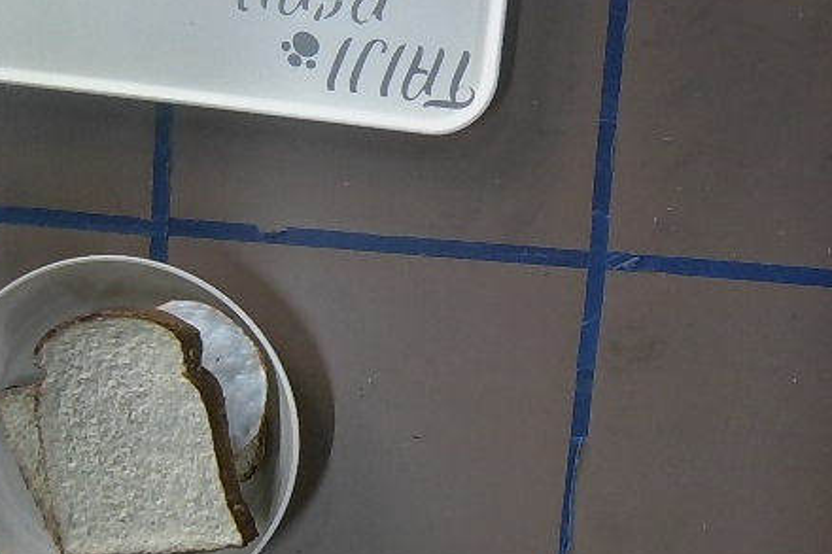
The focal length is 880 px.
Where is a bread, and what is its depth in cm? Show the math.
Pixel: (129, 473)
Endpoints: (87, 315), (146, 552)
Size in the image = √((146 - 87)² + (552 - 315)²) = 244 px
Real size ≈ 12.9 cm
Distance from the camera = focal length · real size / size in the image = 880 · 12.9 / 244 = 46.5 cm
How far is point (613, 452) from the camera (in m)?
0.495
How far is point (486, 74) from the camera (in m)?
0.468
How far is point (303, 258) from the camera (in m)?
0.485
